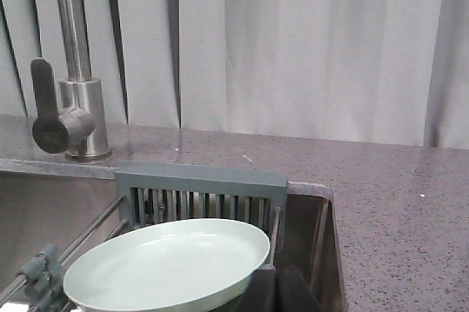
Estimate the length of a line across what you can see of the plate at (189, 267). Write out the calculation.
Actual size ~ 17.1 cm
Edges: (64, 291), (267, 253)
Apparent size = sqrt((267 - 64)**2 + (291 - 253)**2) = 207 px
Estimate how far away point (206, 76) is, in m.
0.625
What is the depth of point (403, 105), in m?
0.621
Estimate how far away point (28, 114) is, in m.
0.689
